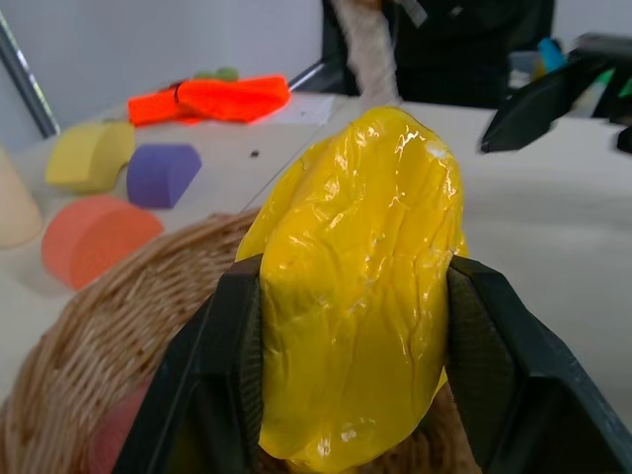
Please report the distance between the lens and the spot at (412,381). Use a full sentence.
The z-distance from the camera to the spot at (412,381) is 3.3 in.
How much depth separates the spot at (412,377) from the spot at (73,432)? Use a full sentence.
The distance from the camera to the spot at (73,432) minus the distance to the spot at (412,377) comes out to 3.7 in.
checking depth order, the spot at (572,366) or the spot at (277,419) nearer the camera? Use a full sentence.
Of the spot at (572,366) and the spot at (277,419), the lower depth value goes to the spot at (572,366).
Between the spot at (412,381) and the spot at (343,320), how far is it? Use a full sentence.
In the real scene, the spot at (343,320) and the spot at (412,381) are separated by 0.8 in, point to point.
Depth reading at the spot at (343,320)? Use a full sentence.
The photo places the spot at (343,320) at a depth of 3.2 in.
